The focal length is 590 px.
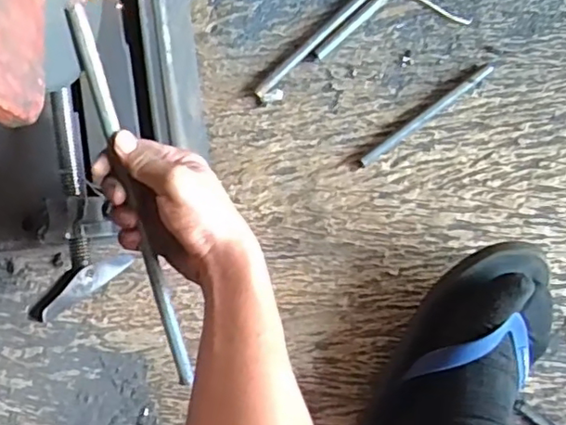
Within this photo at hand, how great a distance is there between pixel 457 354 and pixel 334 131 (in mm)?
235

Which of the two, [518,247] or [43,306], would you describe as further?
[518,247]

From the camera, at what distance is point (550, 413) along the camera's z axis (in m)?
0.563

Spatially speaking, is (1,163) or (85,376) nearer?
(1,163)

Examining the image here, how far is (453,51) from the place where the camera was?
57.2 centimetres

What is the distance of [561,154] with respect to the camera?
565mm

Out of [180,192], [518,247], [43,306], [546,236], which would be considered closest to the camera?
[180,192]

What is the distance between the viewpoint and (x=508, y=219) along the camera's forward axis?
1.864 ft

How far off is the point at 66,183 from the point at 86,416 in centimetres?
25.2

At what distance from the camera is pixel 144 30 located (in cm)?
52.2

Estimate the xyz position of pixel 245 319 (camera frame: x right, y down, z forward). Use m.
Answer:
(-0.023, 0.065, 0.361)

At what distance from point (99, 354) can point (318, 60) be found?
0.364 m

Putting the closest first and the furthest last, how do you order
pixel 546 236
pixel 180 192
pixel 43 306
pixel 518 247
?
pixel 180 192 → pixel 43 306 → pixel 518 247 → pixel 546 236

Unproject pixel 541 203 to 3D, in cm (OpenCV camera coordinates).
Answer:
(24.7, -0.8, 56.4)

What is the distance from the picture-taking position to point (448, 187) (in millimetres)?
571

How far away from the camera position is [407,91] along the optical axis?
57.5cm

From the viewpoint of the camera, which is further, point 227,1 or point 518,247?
point 227,1

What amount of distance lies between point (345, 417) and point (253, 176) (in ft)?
0.824

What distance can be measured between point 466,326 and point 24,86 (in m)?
0.388

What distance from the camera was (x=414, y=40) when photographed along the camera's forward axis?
1.884ft

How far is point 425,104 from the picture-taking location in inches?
22.38

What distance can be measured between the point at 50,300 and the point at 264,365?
202 mm

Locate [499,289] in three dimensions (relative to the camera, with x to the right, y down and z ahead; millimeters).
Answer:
(179, 64, 488)
